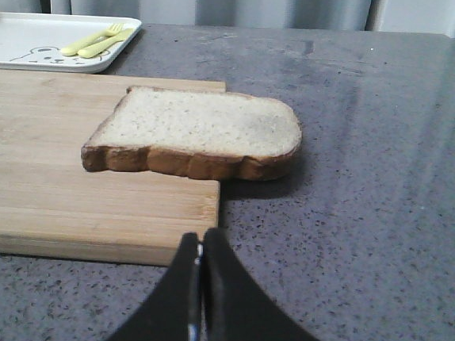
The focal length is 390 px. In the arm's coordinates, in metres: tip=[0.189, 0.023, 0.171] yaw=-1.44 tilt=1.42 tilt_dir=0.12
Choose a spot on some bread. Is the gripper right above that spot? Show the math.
Bread: at (202, 135)
Going straight down, the gripper lands: below the image
Gap right in the image ≈ -0.001 m
Gap up in the image ≈ 0.149 m
Image right, in the arm's axes = (cos(yaw), sin(yaw)) = (cos(-1.44), sin(-1.44)) = (0.130, -0.991)
Image up, in the arm's axes = (-sin(yaw), cos(yaw)) = (0.991, 0.130)
Move = gap right × image right + gap up × image up = -0.001 × (0.130, -0.991) + 0.149 × (0.991, 0.130) = (0.148, 0.020) m
New position = tip + move = (0.189, 0.023) + (0.148, 0.020) = (0.337, 0.043) m
Distance to move = √(0.148² + 0.020²) = 0.149 m
Lined up (within 0.02 m)? 0.149 ≥ 0.02, so no
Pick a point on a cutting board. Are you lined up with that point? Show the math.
Cutting board: at (22, 194)
Going straight down, the gripper lands: below the image
Gap right in the image ≈ -0.106 m
Gap up in the image ≈ 0.101 m
Image right, in the arm's axes = (cos(yaw), sin(yaw)) = (cos(-1.44), sin(-1.44)) = (0.130, -0.991)
Image up, in the arm's axes = (-sin(yaw), cos(yaw)) = (0.991, 0.130)
Move = gap right × image right + gap up × image up = -0.106 × (0.130, -0.991) + 0.101 × (0.991, 0.130) = (0.086, 0.118) m
New position = tip + move = (0.189, 0.023) + (0.086, 0.118) = (0.275, 0.141) m
Distance to move = √(0.086² + 0.118²) = 0.146 m
Lined up (within 0.02 m)? 0.146 ≥ 0.02, so no
